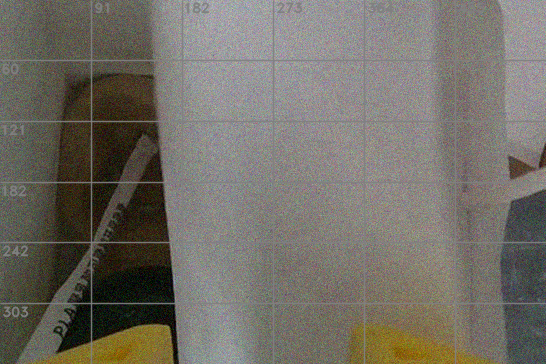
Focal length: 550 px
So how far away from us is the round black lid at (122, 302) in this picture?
0.227 m
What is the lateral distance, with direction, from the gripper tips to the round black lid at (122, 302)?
left: 0.058 m
